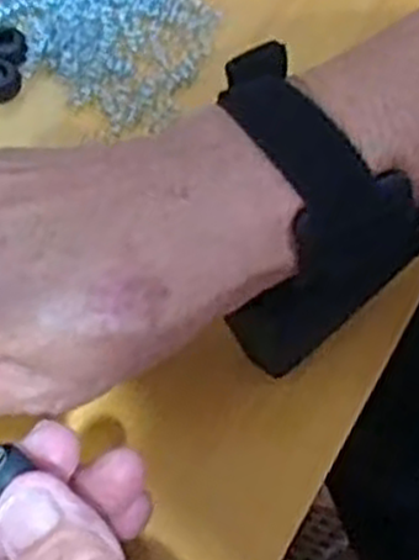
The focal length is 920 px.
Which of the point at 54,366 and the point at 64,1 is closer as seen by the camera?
the point at 54,366

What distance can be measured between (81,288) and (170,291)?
0.02 m

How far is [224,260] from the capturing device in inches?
10.02

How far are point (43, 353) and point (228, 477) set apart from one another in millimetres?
89

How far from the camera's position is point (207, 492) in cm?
30.8

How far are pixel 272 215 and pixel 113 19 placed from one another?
0.17 meters

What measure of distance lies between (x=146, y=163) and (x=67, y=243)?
0.116 ft

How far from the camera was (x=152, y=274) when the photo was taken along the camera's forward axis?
0.820ft

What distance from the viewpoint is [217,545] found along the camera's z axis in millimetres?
300

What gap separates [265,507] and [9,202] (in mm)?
128

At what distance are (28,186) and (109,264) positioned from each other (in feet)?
0.11

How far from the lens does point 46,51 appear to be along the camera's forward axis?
38.1 centimetres

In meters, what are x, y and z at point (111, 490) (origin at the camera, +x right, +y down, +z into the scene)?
(-0.027, 0.055, 0.257)

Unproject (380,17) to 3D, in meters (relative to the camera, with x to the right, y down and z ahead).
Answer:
(0.078, -0.120, 0.419)

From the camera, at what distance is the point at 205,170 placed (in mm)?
259

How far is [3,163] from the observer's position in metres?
0.27

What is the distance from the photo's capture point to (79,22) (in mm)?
383

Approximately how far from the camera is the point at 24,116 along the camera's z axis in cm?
37.7

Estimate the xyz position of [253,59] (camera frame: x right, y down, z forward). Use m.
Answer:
(0.014, -0.071, 0.296)
